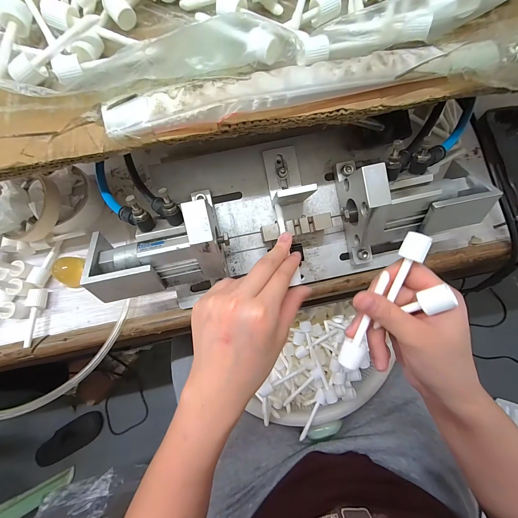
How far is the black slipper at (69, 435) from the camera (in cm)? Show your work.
Edge pixels: (35, 460), (103, 418)
Actual span across the line of sight ~ 27.1 cm
Span in pixels = sqrt((103 - 35)**2 + (460 - 418)**2) = 80 px
Focal length ~ 260 px
Distance = focal length * actual span / span in pixels = 260 * 27.1 / 80 = 88.1 cm
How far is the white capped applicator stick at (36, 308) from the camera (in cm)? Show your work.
Edge pixels: (39, 288), (23, 348)
Actual span across the line of sight ~ 7.1 cm
Span in pixels = sqrt((39 - 23)**2 + (348 - 288)**2) = 62 px
Distance = focal length * actual span / span in pixels = 260 * 7.1 / 62 = 29.8 cm
